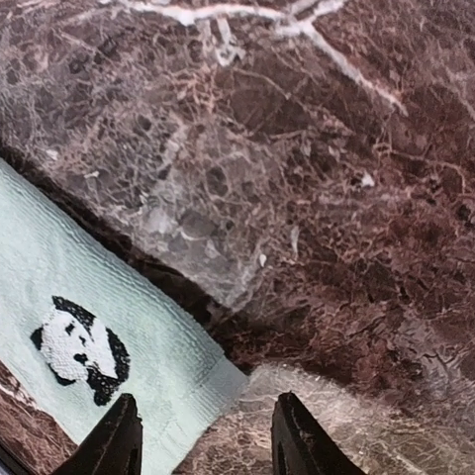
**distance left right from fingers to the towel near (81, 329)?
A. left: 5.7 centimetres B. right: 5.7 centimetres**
A.

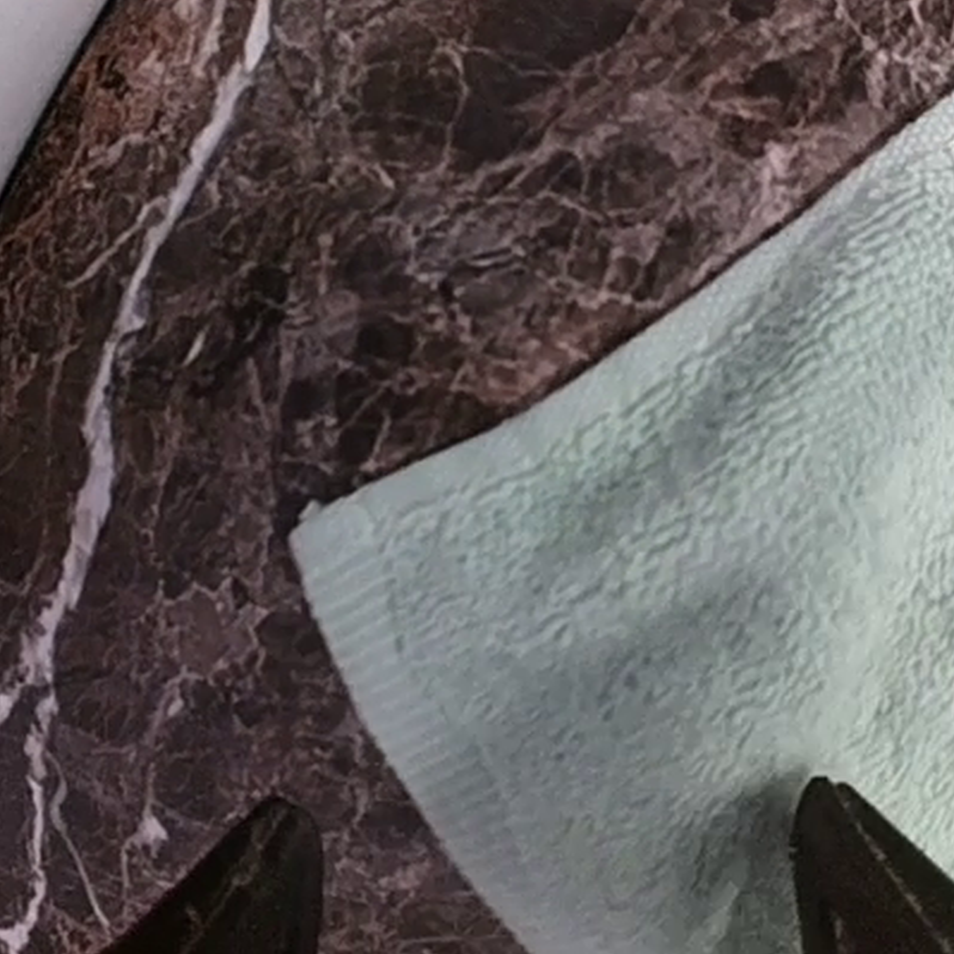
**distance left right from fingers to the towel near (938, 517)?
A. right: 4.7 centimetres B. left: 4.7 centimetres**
A.

